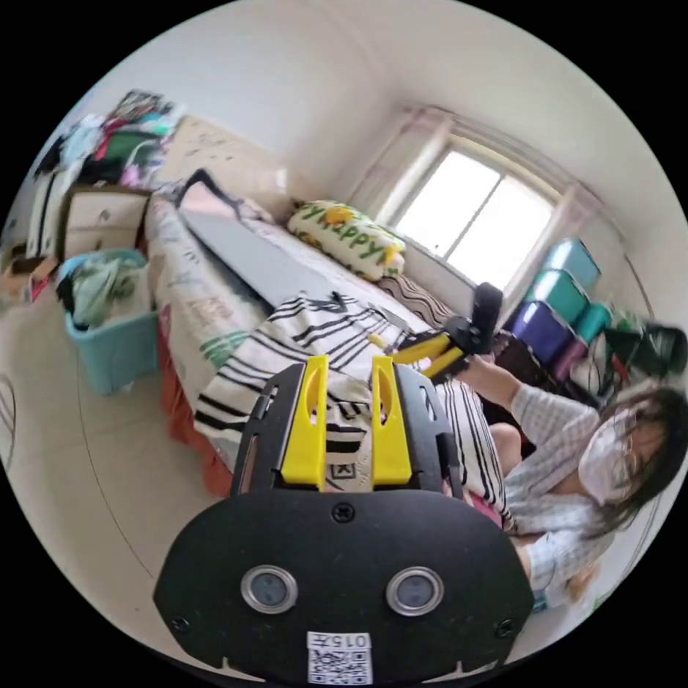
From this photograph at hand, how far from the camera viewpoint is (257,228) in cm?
115.5

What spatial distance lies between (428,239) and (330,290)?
1.86m

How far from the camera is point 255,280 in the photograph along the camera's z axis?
464 millimetres

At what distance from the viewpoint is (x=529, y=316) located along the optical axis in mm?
1135

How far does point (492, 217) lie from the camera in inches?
63.75

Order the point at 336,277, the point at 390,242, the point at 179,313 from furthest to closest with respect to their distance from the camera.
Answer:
the point at 390,242, the point at 336,277, the point at 179,313

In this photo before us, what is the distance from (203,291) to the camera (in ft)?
1.17

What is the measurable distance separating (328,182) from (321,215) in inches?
40.54

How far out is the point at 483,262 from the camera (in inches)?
68.90

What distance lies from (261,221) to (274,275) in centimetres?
128.8

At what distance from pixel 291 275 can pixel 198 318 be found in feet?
1.25

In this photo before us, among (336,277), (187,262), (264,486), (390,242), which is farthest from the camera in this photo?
(390,242)

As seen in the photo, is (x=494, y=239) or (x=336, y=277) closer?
(x=336, y=277)

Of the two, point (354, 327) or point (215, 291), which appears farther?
point (354, 327)

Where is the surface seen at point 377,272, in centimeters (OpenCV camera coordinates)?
(27.0, -58.2, 159.4)

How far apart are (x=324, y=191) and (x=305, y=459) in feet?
9.34

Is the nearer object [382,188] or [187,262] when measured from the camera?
[187,262]

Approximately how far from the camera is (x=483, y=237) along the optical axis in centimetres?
170.7

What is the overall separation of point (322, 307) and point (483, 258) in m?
2.10

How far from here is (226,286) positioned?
0.41m

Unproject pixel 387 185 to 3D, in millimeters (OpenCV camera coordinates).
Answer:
(452, -1717, 1819)

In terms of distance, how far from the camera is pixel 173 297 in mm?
316

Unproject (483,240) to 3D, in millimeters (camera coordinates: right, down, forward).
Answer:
(1460, -1109, 1718)
